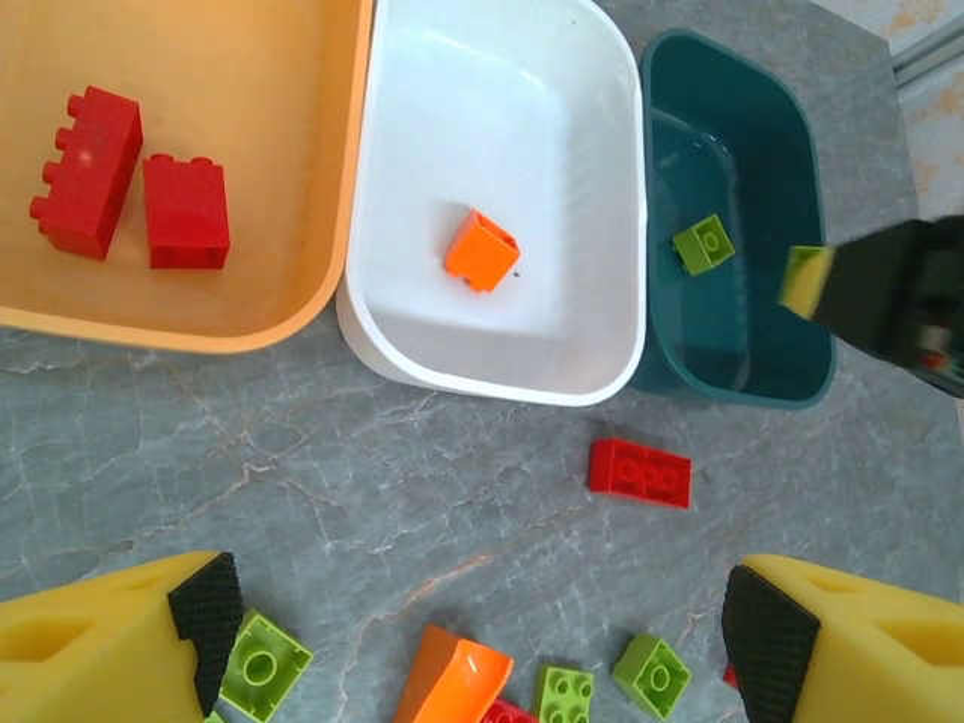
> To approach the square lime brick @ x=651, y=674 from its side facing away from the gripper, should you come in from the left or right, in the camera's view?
right
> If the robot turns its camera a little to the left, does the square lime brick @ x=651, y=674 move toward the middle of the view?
no
